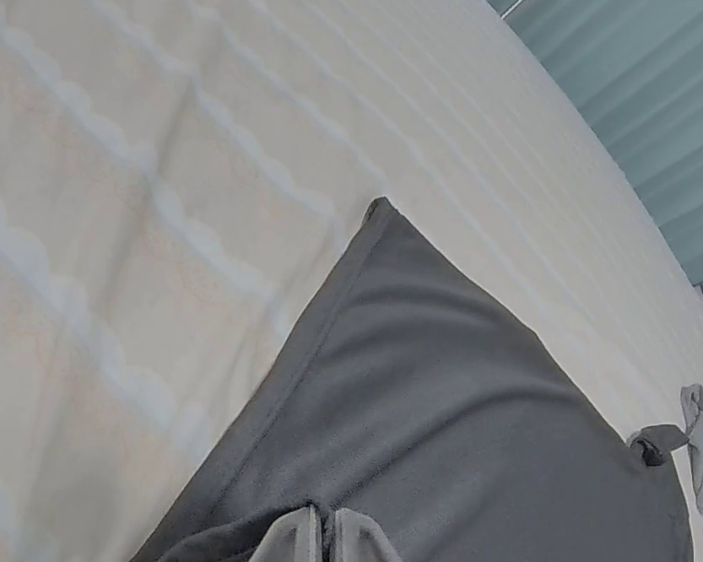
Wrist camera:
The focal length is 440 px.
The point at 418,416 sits 25.1 cm from the camera.
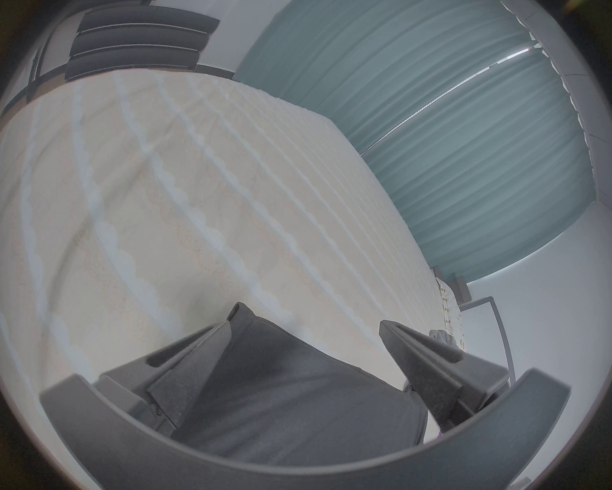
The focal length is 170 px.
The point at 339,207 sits 37.8 cm from the camera.
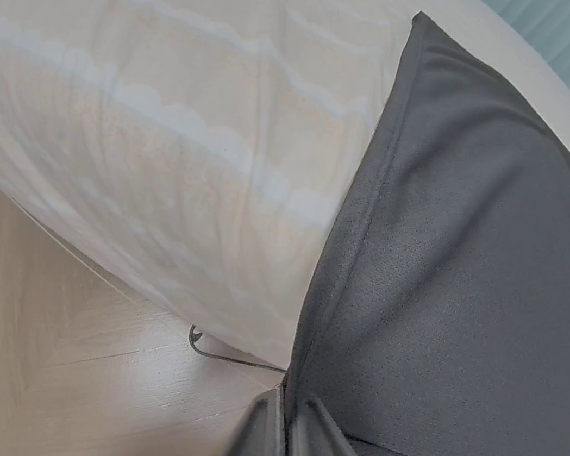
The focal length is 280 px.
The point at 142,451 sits 36.5 cm from the camera.
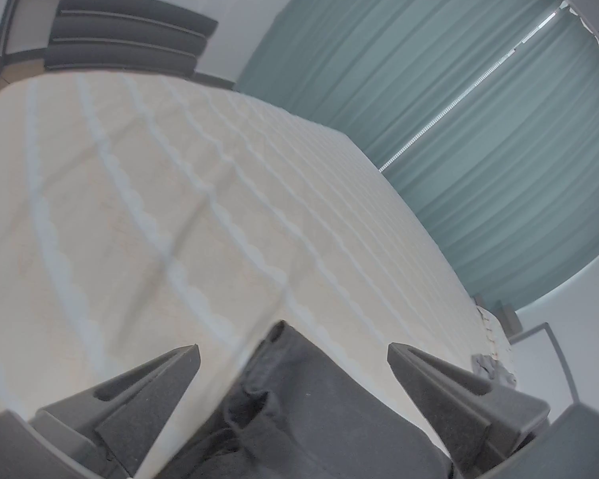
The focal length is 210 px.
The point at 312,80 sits 147.4 cm from the camera.
